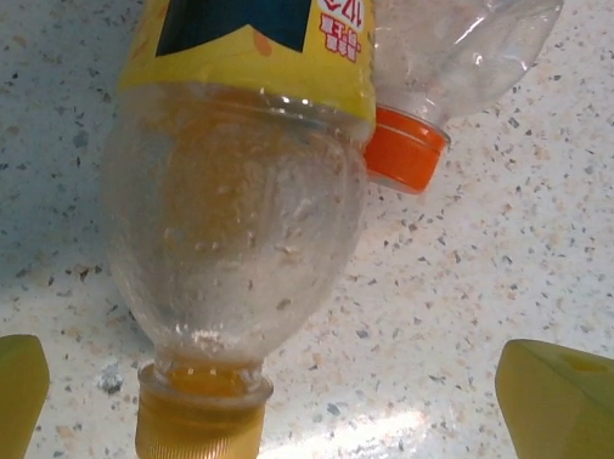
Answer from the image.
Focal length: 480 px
**If someone said the orange cap at pixel (406,149) is to the right of the yellow label at pixel (240,32) in this photo, would they be right?**
Yes.

**If the gripper drifted off the yellow label at pixel (240,32) and ended up over the orange cap at pixel (406,149), which way did it drift, right or left?**
Right.

**In a Cartesian frame with y pointing up over the image, would subtracting the y of the orange cap at pixel (406,149) from the y of the gold cap at pixel (201,435) give a negative or positive number?**
Negative.

